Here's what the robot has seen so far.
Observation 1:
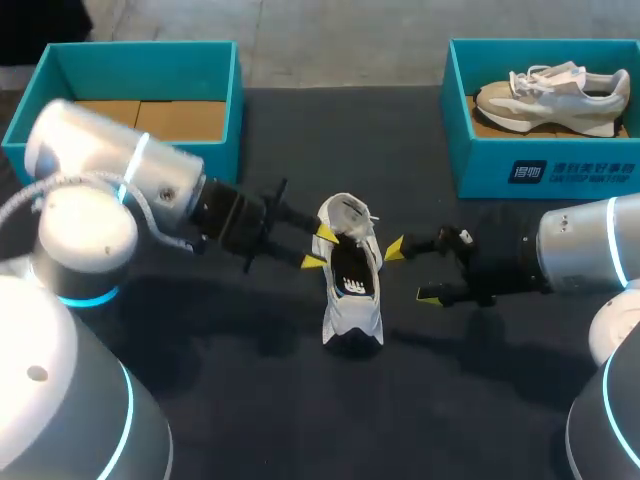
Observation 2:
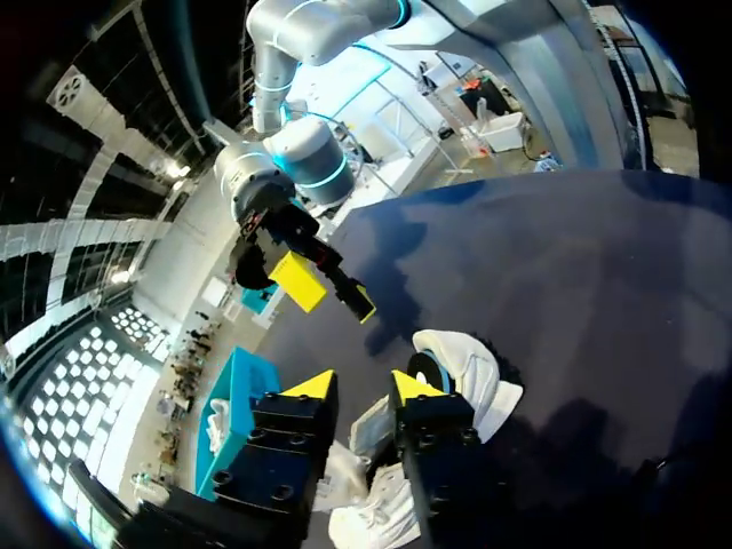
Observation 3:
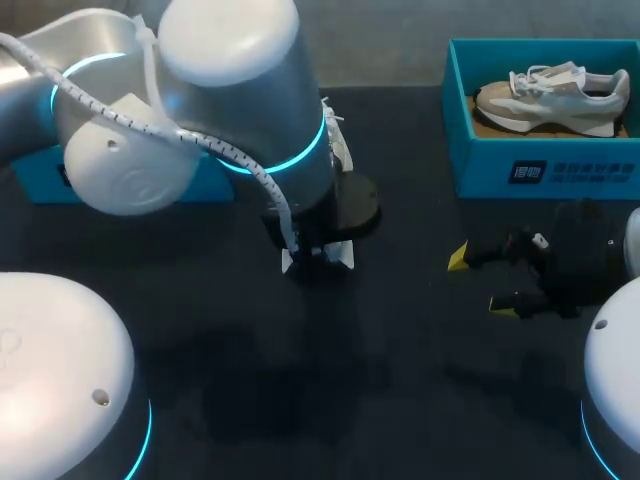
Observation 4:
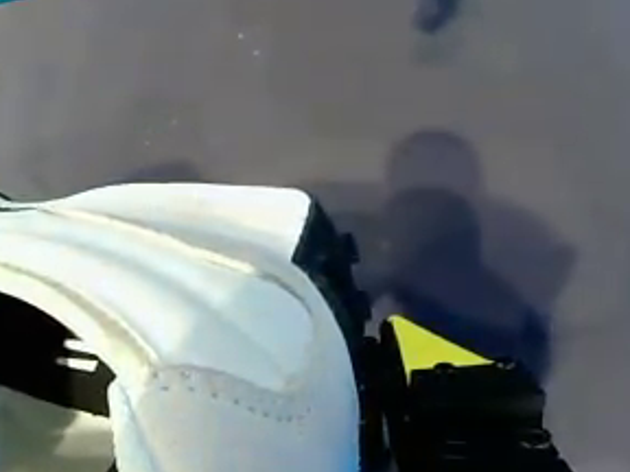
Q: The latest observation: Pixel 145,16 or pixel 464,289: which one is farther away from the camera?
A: Pixel 145,16
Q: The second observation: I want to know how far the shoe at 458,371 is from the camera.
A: 0.155 metres
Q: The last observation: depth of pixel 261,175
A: 0.351 metres
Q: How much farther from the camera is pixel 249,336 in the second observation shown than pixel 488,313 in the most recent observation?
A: 3.854 metres
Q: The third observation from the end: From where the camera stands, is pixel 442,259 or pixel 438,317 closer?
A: Pixel 438,317
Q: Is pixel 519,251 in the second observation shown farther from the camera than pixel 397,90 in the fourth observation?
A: No
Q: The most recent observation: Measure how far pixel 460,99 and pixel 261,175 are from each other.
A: 0.161 metres
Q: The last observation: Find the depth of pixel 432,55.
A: 0.322 metres
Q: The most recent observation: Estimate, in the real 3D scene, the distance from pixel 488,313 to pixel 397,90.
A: 0.179 metres
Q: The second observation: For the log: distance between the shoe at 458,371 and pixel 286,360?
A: 0.581 metres
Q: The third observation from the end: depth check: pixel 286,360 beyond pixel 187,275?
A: No
